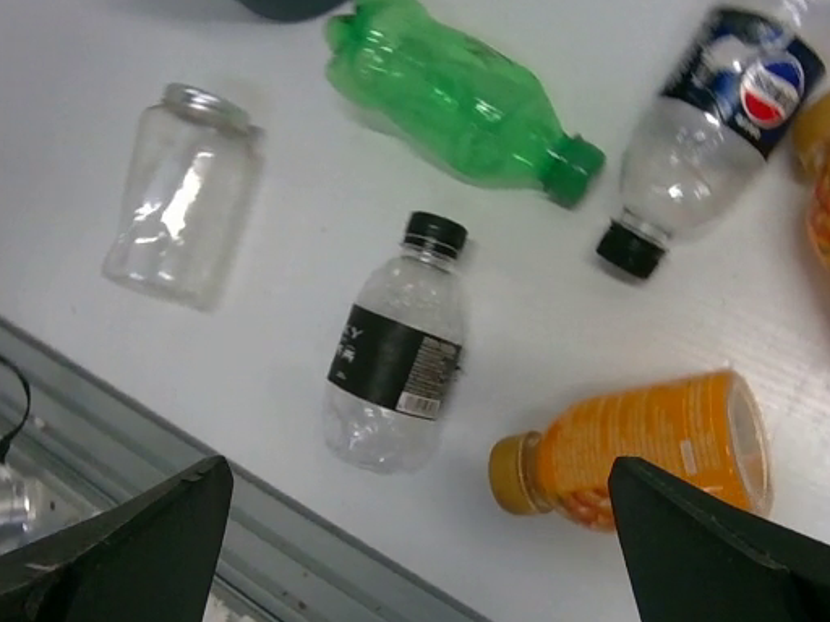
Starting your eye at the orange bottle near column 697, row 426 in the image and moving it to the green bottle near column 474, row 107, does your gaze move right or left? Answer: left
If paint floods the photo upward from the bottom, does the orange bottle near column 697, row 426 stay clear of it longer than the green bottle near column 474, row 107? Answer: no
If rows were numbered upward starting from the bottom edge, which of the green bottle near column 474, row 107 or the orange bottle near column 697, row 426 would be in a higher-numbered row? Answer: the green bottle
